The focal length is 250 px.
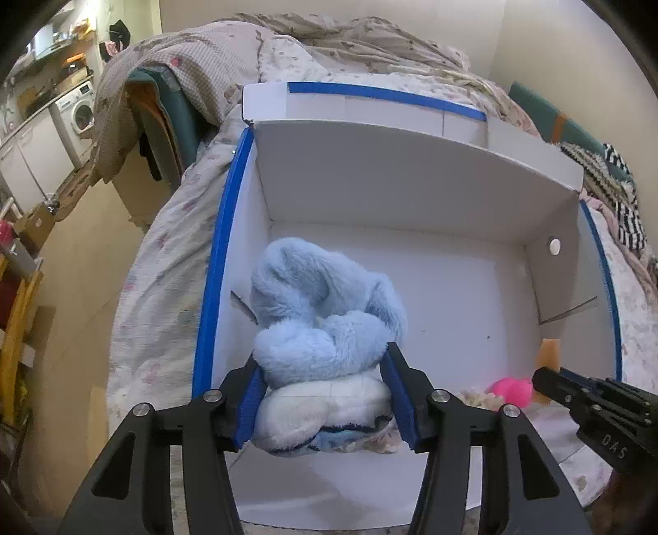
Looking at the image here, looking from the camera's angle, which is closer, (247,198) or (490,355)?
(247,198)

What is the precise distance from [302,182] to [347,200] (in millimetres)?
46

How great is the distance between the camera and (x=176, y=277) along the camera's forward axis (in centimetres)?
24.7

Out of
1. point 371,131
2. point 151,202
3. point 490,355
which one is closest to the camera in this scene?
point 371,131

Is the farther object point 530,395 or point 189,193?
point 189,193

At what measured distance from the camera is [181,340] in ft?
0.714

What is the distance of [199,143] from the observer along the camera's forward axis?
40.9 centimetres

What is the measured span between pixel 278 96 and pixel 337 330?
1.034 ft

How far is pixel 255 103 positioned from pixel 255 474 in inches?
11.96

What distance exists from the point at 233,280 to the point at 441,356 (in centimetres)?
19.1

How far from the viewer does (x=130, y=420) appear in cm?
5.3

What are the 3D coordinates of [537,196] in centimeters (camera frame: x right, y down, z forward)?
(21.3, -8.4, 18.0)

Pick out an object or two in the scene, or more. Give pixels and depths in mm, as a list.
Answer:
- fluffy blue plush slipper (325, 313): 116 mm
- white cardboard box (411, 198): 212 mm

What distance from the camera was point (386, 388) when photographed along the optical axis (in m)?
0.095

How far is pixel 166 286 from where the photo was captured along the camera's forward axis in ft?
0.785

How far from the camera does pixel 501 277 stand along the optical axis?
0.809 ft

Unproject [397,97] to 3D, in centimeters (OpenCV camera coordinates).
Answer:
(11.1, -28.5, 31.0)

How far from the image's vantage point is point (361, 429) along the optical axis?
0.293 feet
